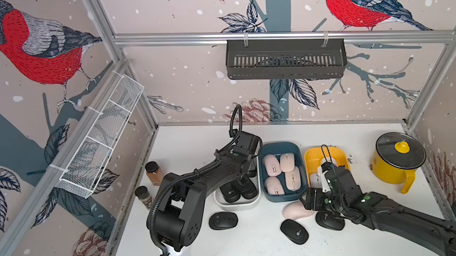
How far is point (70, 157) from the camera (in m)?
0.690
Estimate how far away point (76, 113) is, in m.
0.810
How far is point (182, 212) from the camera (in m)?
0.526
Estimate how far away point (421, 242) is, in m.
0.523
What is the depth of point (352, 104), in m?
1.216
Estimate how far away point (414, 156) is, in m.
1.005
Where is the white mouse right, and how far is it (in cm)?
(315, 178), 101.4 cm
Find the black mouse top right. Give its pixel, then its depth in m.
(326, 218), 0.904 m
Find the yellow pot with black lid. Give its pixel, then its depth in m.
(397, 158), 0.955 m
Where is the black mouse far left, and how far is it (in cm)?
(218, 220), 90.4 cm
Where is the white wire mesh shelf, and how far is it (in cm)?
(82, 176), 73.3 cm
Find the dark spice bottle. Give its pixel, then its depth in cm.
(140, 192), 89.3 cm
